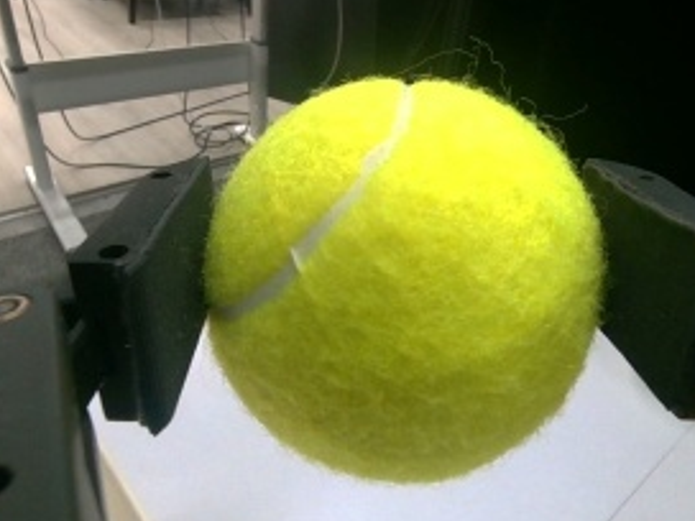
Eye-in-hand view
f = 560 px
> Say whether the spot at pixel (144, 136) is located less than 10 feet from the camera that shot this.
yes
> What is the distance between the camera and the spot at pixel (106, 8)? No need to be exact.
around 12 feet
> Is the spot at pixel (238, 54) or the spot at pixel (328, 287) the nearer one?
the spot at pixel (328, 287)
